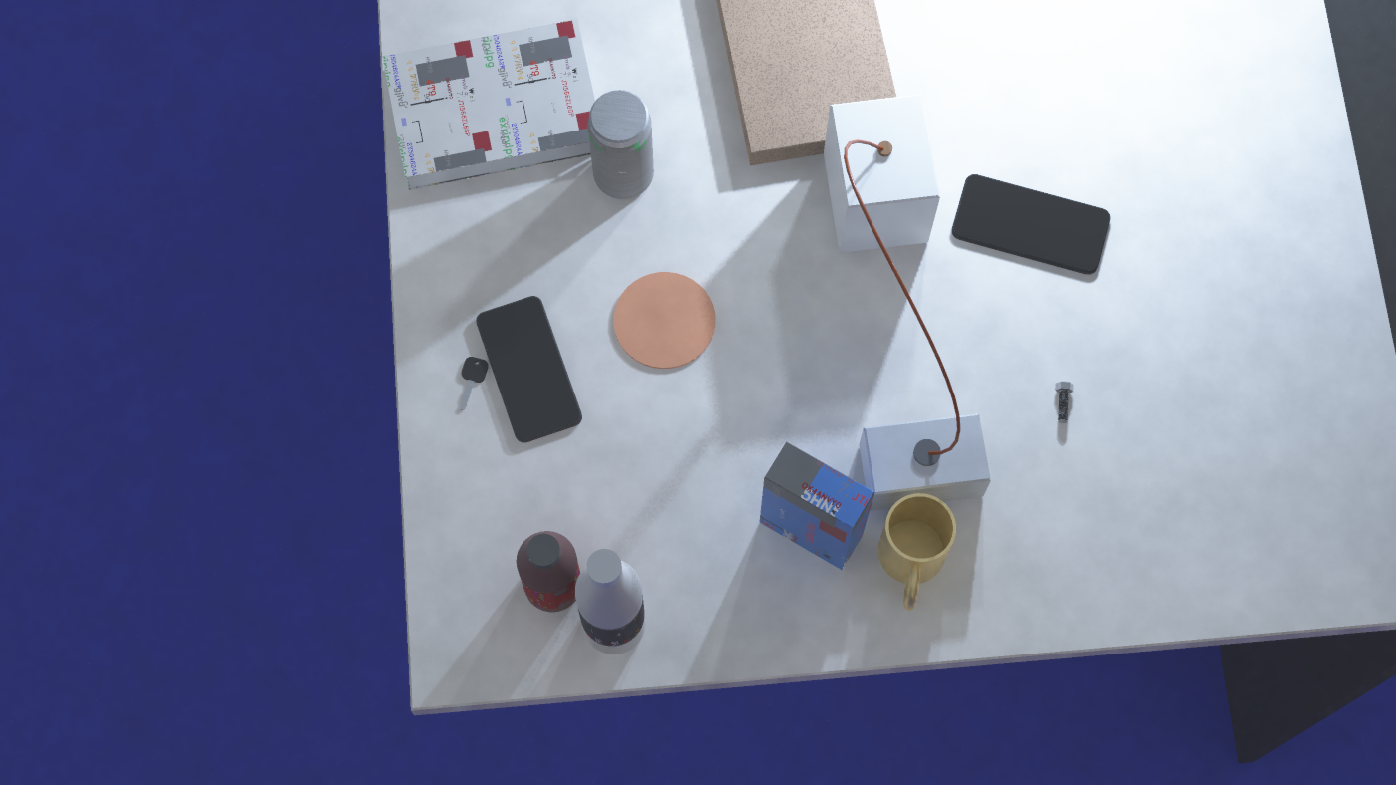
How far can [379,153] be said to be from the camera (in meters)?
3.132

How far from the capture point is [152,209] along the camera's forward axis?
310.4 centimetres

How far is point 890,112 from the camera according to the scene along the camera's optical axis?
2091 mm

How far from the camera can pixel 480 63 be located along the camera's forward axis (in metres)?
2.203

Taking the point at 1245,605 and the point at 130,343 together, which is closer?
the point at 1245,605

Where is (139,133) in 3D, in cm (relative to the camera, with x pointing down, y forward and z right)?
(-37.9, 314.2, -81.8)

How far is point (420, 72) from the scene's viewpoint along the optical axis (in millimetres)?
2200

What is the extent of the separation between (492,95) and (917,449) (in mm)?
573

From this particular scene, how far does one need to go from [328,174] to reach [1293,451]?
1.560 meters

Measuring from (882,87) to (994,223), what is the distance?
18.1 cm

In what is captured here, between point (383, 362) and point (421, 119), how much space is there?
89.4cm

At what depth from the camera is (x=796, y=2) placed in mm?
2224

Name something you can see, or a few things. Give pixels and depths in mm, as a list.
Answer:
- mug (916, 542): 2071 mm
- coaster (664, 320): 2143 mm

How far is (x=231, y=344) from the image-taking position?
303.9cm

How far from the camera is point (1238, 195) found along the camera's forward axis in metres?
2.190

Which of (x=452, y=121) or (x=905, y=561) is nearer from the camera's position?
(x=905, y=561)

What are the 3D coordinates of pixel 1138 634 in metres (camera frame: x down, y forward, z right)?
(0.231, 2.047, 0.420)

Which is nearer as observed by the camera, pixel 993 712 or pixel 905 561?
pixel 905 561
